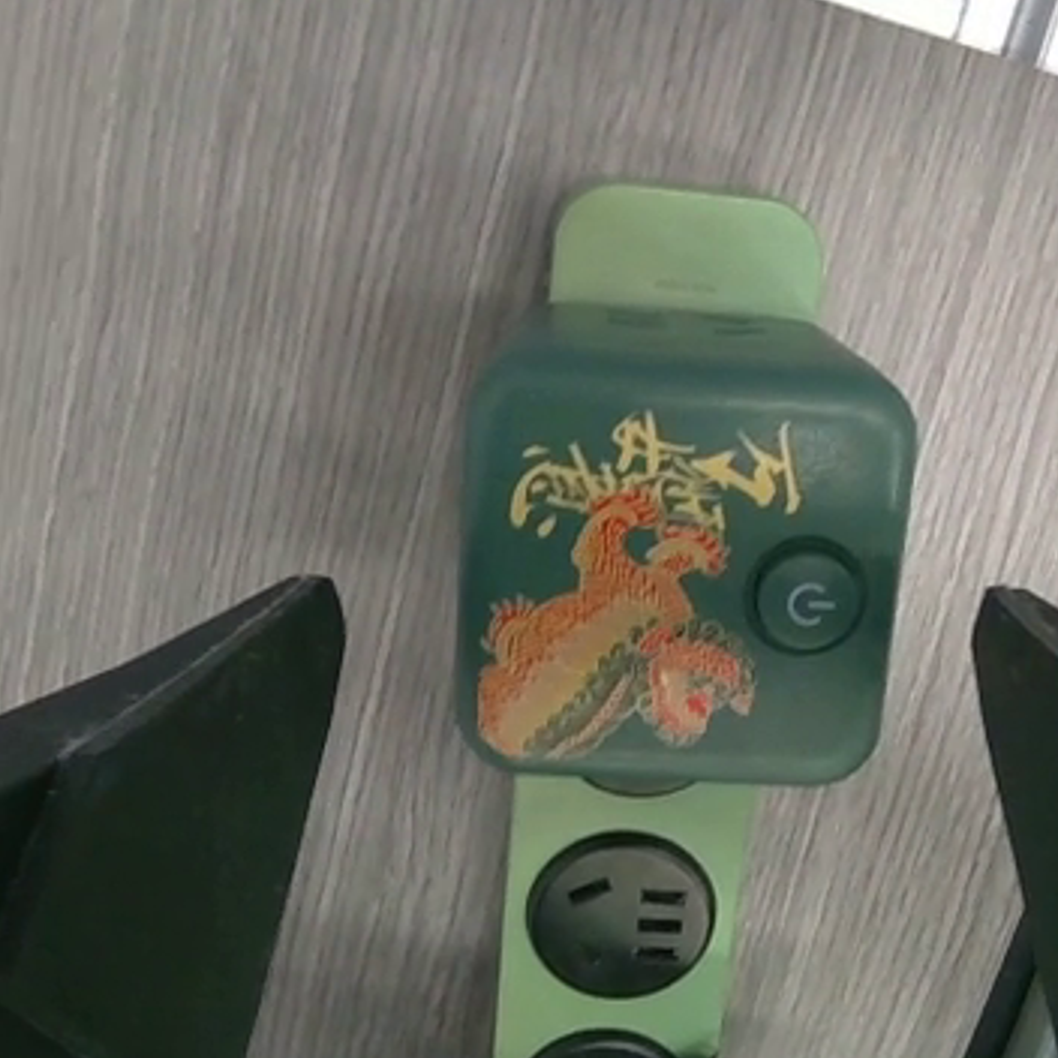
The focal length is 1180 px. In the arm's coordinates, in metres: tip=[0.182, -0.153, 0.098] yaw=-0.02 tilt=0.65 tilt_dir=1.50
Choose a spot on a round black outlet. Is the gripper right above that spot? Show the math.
Round black outlet: pixel (620, 906)
Where the gripper would land: (652, 618)
Offset right in the picture ≈ -0.004 m
Offset up in the picture ≈ -0.079 m
Picture right, in the arm's axes = (cos(yaw), sin(yaw)) = (cos(-0.02), sin(-0.02)) = (1.000, -0.020)
Picture up, in the arm's axes = (-sin(yaw), cos(yaw)) = (0.020, 1.000)
Move = offset right · picture right + offset up · picture up = -0.004 · (1.000, -0.020) + (-0.079) · (0.020, 1.000) = (-0.006, -0.079) m
Goal = tip + move = (0.182, -0.153) + (-0.006, -0.079) = (0.176, -0.232) m
Length of the move = √((-0.006)² + (-0.079)²) = 0.079 m
Lined up (within 0.02 m)? 0.079 ≥ 0.02, so no
